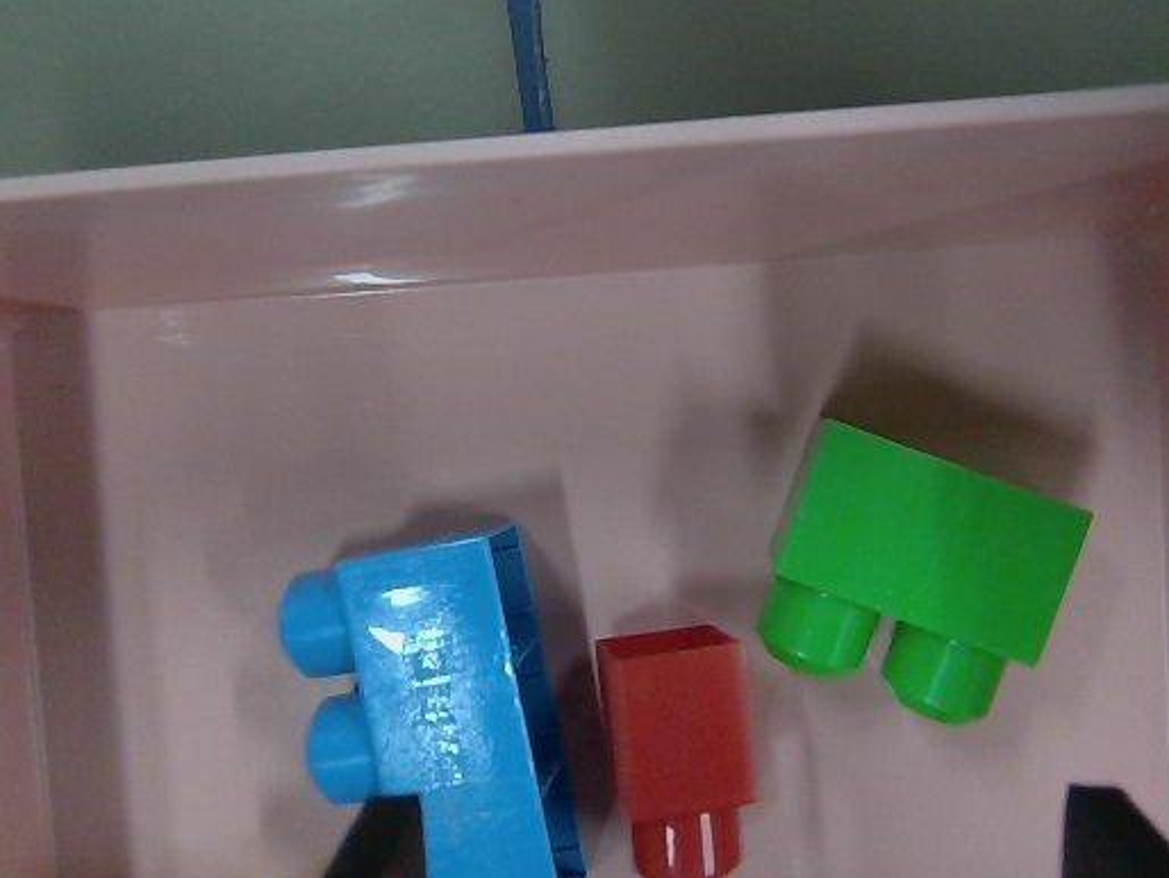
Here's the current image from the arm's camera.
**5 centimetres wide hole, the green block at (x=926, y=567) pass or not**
No

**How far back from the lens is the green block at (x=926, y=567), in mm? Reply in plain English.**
From the lens, the green block at (x=926, y=567) is about 238 millimetres away.

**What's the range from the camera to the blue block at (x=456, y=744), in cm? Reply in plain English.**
From the viewpoint of this photo, the blue block at (x=456, y=744) is 24.5 centimetres away.

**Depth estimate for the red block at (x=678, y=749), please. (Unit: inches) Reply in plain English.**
The red block at (x=678, y=749) has a depth from the camera of 9.6 inches.

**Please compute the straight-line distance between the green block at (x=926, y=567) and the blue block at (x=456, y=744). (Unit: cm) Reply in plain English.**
A string stretched from the green block at (x=926, y=567) to the blue block at (x=456, y=744) would measure 11.5 centimetres.

